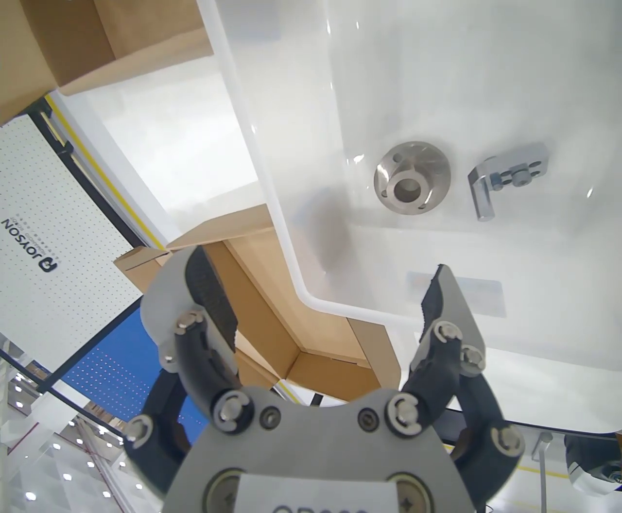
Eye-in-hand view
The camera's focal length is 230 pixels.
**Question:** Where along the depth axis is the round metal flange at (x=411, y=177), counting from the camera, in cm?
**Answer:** roughly 16.4 cm

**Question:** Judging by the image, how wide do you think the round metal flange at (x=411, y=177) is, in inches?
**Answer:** roughly 2.1 in

